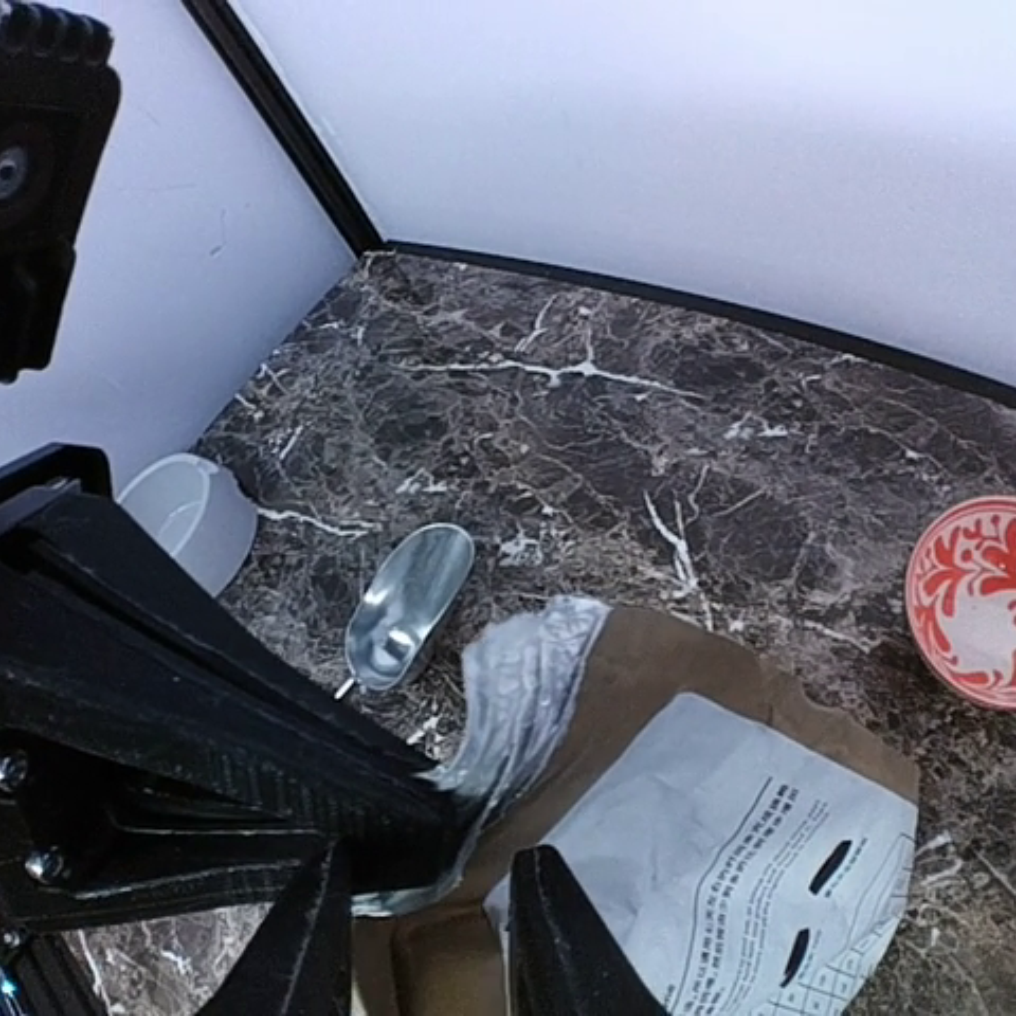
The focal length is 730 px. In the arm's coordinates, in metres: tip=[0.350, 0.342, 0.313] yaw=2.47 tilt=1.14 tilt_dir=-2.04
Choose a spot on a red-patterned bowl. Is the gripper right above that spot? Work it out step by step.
Red-patterned bowl: pixel (1006, 583)
Going straight down, the gripper lands at: (431, 878)
Gap right in the picture ≈ 0.220 m
Gap up in the picture ≈ 0.140 m
Picture right, in the arm's axes = (cos(yaw), sin(yaw)) = (cos(2.47), sin(2.47)) = (-0.783, 0.622)
Picture up, in the arm's axes = (-sin(yaw), cos(yaw)) = (-0.622, -0.783)
Move = gap right × picture right + gap up × picture up = 0.220 × (-0.783, 0.622) + 0.140 × (-0.622, -0.783) = (-0.259, 0.027) m
New position = tip + move = (0.350, 0.342) + (-0.259, 0.027) = (0.091, 0.369) m
Distance to move = √((-0.259)² + 0.027²) = 0.260 m
Lined up (within 0.02 m)? 0.260 ≥ 0.02, so no
